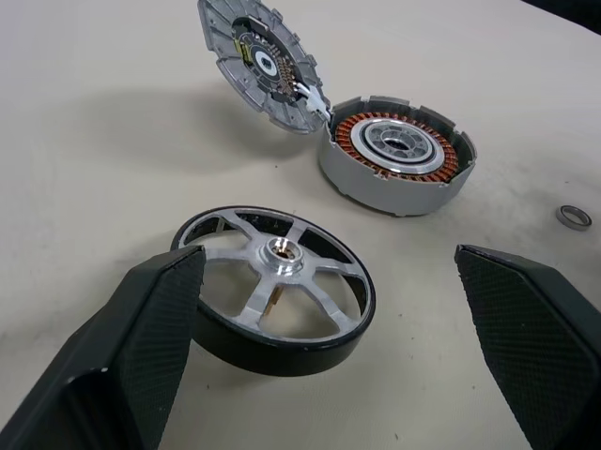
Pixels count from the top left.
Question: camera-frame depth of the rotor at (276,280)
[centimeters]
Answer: It's about 13.1 cm away.

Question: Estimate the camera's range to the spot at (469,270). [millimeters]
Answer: I'd estimate 97 mm.

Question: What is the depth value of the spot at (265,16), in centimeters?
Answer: Roughly 21.6 cm from the viewpoint.

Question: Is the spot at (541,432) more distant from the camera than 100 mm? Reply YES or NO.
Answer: NO

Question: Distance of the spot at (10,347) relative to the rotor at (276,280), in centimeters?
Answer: It's about 9.5 cm.

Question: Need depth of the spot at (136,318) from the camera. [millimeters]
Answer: 63 mm.

